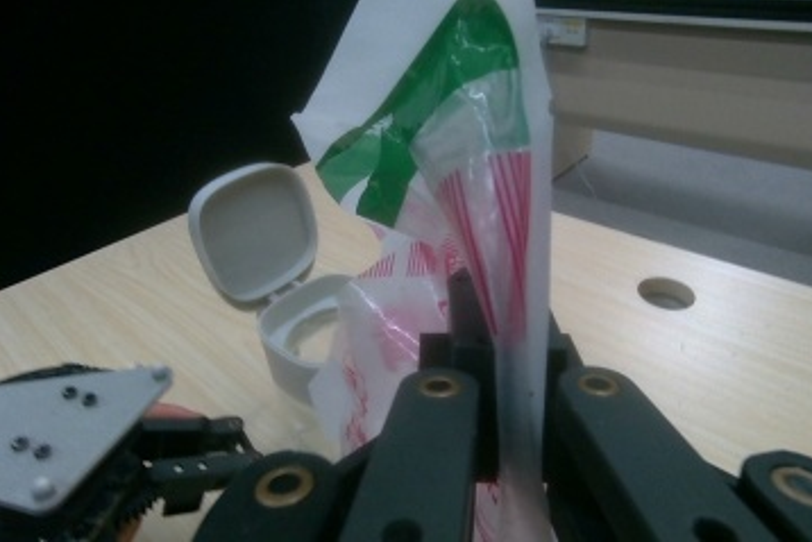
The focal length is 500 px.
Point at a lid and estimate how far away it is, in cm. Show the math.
Position in the image: (250, 209)
Endpoints: (234, 170), (275, 290)
Apparent size = sqrt((275 - 234)^2 + (290 - 170)^2) = 127 px
Actual size: about 7.7 cm
Depth = focal length * actual size / apparent size = 500 * 7.7 / 127 = 30.3 cm
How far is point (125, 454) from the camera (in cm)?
20.8
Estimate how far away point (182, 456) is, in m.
0.23
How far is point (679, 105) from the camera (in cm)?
143.6
